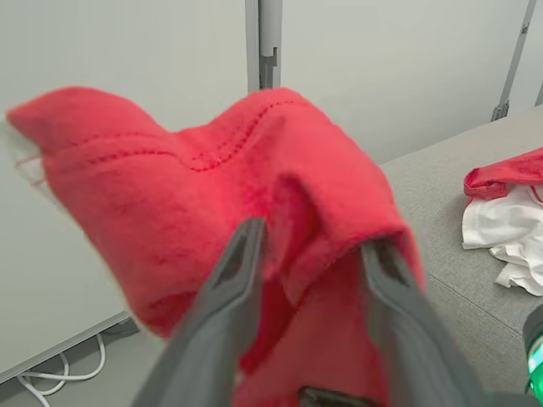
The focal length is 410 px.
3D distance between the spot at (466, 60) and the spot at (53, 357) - 124.2 centimetres
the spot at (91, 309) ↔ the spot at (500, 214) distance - 65.6 centimetres
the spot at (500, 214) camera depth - 43.0 centimetres
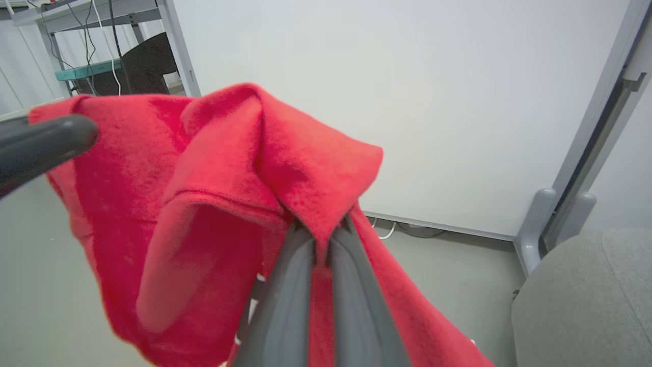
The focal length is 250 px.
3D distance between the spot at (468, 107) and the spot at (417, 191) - 25.0 centimetres
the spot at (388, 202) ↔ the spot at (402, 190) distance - 6.2 centimetres
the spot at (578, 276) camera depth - 30.5 centimetres
